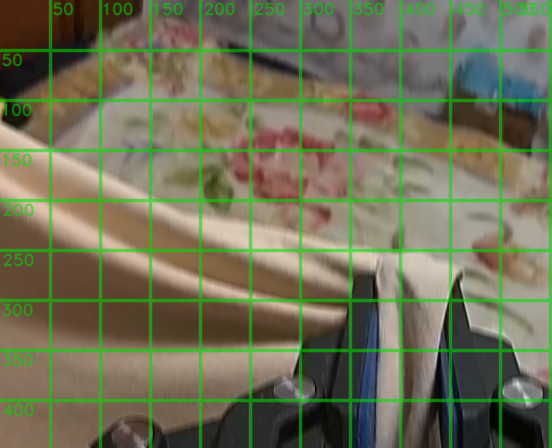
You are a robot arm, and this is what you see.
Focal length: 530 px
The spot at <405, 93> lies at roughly 192 cm from the camera.
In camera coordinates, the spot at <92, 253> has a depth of 13 cm.
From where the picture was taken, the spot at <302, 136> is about 114 cm away.
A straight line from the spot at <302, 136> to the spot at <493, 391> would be 108 cm long.
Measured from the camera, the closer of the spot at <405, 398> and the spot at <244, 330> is the spot at <405, 398>.
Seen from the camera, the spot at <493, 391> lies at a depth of 8 cm.
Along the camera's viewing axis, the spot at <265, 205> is 93 cm out.
